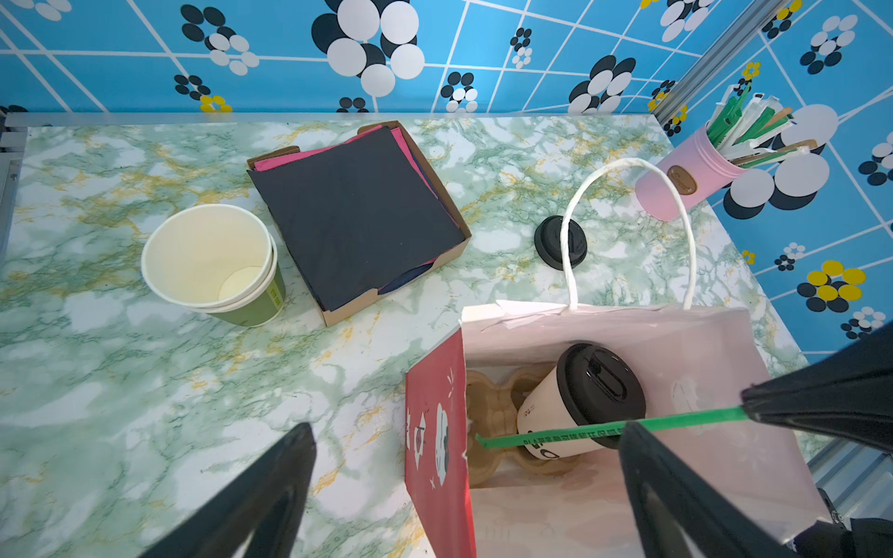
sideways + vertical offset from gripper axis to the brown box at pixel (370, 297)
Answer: Left by 11.1 cm and down by 12.1 cm
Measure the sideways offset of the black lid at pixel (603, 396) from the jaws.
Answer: Right by 13.0 cm
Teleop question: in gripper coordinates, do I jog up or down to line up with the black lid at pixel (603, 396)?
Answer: Down
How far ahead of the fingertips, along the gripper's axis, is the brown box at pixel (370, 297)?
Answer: 26.2 cm
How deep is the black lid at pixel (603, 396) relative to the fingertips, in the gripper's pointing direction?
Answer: 14.2 cm
